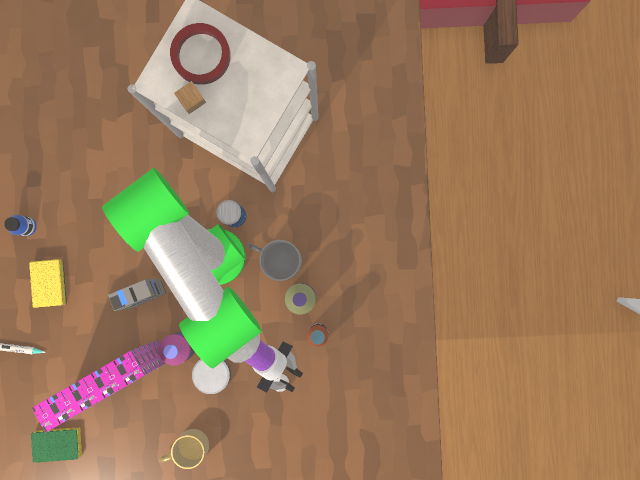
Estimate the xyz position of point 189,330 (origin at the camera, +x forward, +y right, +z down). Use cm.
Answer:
(148.7, -21.9, 15.2)

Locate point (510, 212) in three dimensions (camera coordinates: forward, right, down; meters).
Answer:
(2.741, 0.590, -0.085)

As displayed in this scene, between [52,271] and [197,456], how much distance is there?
0.531 m

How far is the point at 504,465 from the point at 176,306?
125.0 centimetres

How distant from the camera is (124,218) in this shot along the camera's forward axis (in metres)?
1.428

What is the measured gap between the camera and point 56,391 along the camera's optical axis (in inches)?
79.49

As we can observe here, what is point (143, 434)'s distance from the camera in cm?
201.4

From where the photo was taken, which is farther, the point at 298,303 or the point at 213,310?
the point at 298,303

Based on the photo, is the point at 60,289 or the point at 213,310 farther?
the point at 60,289

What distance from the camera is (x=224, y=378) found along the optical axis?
1983 millimetres

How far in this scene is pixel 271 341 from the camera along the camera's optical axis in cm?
202.0

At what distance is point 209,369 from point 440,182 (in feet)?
3.574

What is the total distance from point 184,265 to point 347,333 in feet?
2.128

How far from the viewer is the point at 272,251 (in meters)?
2.023

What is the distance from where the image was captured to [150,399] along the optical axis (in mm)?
2017

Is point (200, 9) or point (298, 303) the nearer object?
point (200, 9)

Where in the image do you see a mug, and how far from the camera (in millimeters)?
(279, 259), 2023 millimeters

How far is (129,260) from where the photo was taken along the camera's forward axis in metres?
2.029

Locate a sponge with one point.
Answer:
(47, 283)
